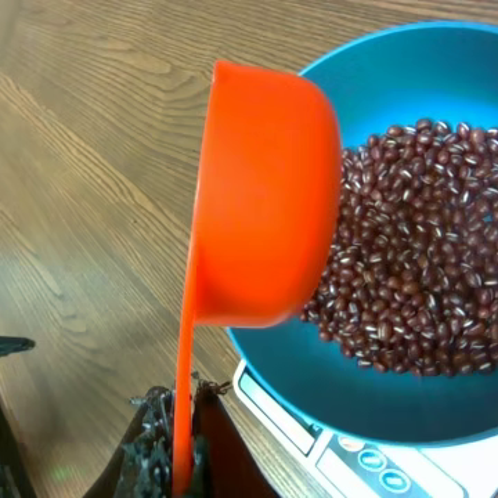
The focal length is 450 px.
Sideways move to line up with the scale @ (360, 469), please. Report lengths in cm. right by 9.3 cm
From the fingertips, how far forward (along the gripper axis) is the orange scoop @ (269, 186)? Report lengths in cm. 2.1 cm
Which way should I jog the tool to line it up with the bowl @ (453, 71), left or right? right
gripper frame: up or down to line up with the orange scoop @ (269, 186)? up
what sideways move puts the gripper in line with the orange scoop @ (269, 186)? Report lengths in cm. right by 1.6 cm
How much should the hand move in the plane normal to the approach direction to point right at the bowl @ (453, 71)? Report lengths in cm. right by 10.8 cm, up by 6.1 cm
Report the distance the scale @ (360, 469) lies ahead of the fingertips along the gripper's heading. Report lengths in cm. 10.5 cm
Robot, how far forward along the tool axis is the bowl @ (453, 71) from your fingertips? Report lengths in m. 0.128 m
